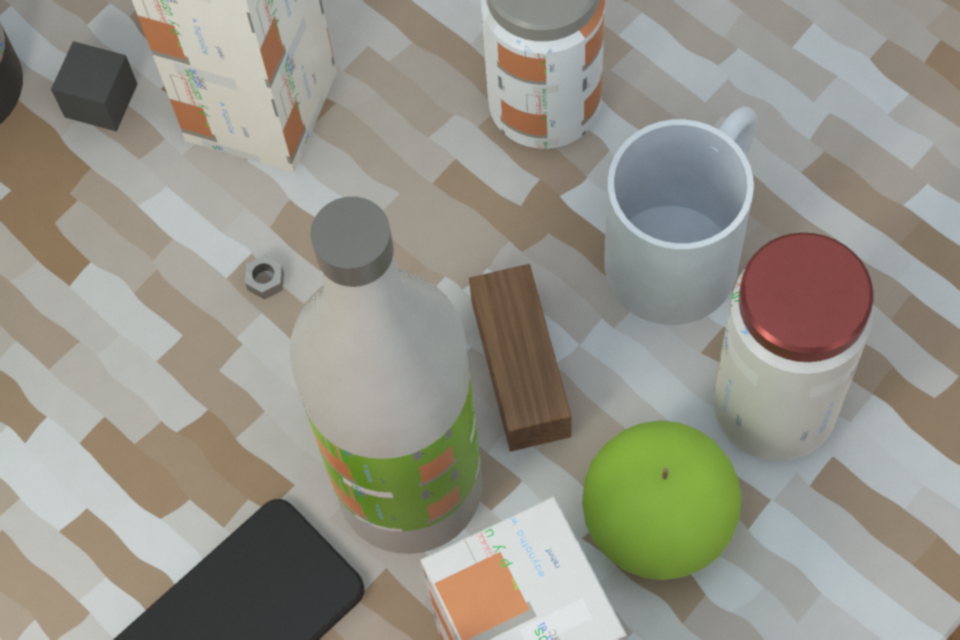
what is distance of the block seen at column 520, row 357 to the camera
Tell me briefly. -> About 994 millimetres from the camera.
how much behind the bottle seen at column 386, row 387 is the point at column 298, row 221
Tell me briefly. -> Around 265 millimetres, I think.
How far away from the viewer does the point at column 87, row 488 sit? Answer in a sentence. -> The point at column 87, row 488 sits about 1009 millimetres away.
